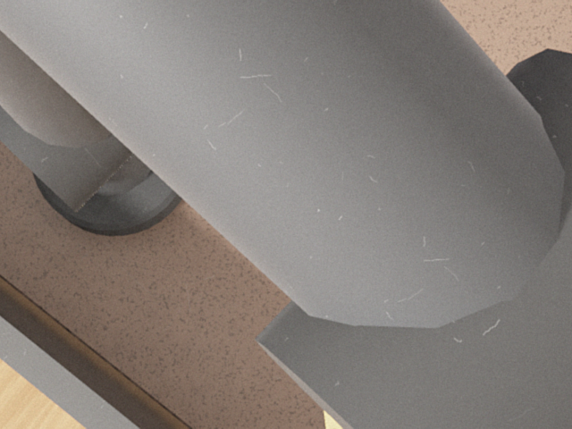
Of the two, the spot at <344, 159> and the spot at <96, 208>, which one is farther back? the spot at <96, 208>
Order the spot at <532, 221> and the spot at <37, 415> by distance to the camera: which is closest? the spot at <532, 221>
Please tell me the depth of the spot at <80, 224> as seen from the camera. about 79.4 cm
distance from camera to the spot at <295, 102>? about 20.6 cm
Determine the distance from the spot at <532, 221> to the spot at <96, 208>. about 59.8 cm
